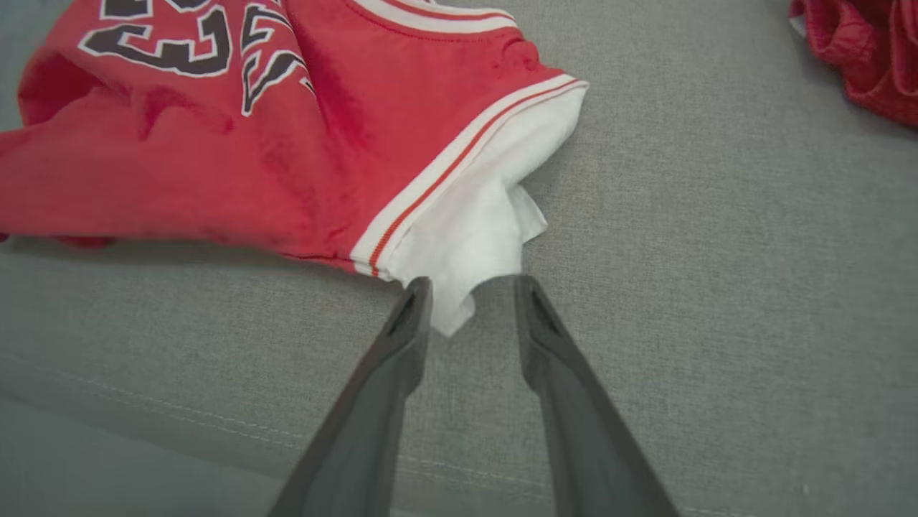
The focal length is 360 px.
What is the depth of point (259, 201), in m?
0.172
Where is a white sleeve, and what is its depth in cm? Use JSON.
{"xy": [466, 230], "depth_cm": 14.2}
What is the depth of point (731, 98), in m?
0.205
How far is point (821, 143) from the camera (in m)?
0.188
